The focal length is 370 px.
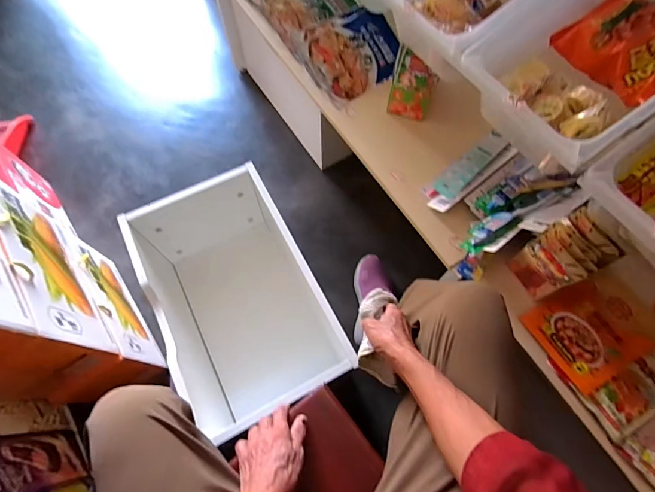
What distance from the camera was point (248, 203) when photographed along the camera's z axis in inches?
37.02

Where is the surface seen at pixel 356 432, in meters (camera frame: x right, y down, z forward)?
(0.041, 0.262, 0.513)

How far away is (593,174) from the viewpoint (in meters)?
0.40

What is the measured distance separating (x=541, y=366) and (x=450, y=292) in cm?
24.2

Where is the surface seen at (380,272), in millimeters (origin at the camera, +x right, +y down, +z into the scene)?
(138, 67, 940)

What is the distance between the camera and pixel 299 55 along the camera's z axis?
0.81 meters

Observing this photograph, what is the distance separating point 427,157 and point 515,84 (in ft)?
0.98

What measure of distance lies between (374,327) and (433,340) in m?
0.08

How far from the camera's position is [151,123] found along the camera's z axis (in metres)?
1.14

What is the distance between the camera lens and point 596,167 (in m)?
0.39

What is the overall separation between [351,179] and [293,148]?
0.22 meters

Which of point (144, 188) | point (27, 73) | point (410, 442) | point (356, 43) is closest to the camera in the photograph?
point (410, 442)

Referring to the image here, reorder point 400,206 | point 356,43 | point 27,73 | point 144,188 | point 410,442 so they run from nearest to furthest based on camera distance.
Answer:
point 410,442
point 400,206
point 356,43
point 144,188
point 27,73

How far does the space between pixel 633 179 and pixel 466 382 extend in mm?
325

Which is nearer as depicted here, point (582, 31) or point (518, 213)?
point (582, 31)

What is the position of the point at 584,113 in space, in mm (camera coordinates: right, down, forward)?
(305, -157, 431)

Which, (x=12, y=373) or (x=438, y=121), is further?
(x=438, y=121)

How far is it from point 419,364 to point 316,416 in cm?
17.3

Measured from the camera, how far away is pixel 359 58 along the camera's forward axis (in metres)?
0.80

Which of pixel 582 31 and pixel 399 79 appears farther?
pixel 399 79

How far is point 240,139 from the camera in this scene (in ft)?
3.75

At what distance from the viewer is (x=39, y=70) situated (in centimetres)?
119.6

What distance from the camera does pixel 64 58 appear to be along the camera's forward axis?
1.22 meters
